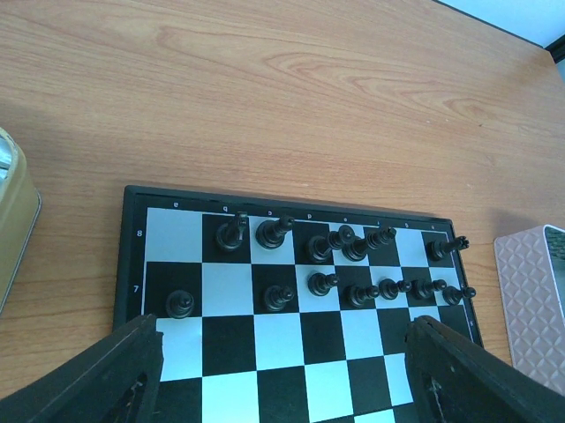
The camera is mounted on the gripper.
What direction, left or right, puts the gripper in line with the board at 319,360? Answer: right
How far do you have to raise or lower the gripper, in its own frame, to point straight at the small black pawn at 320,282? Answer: 6.5 cm down
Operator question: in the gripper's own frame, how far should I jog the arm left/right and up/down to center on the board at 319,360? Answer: 2.2 cm right and 10.5 cm down
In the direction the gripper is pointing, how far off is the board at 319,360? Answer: approx. 8.6 cm
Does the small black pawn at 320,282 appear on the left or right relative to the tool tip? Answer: right
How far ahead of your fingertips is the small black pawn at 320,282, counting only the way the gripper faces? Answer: approx. 11.5 cm
